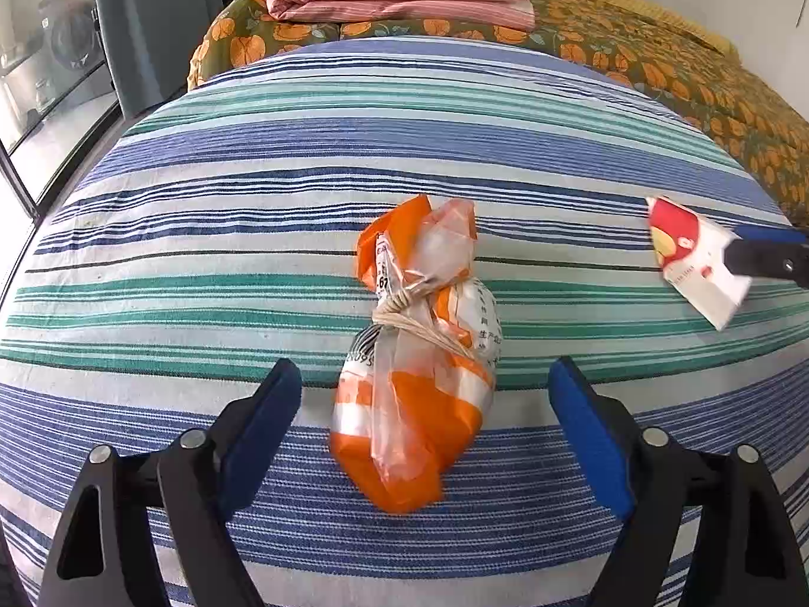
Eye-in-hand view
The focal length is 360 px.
Planning a pinch grasp on the orange plastic bag at (x=417, y=361): how wide is it? Answer: approximately 4.2 cm
Which is closer: the orange plastic bag at (x=417, y=361), the striped bedspread at (x=248, y=183)? Answer: the orange plastic bag
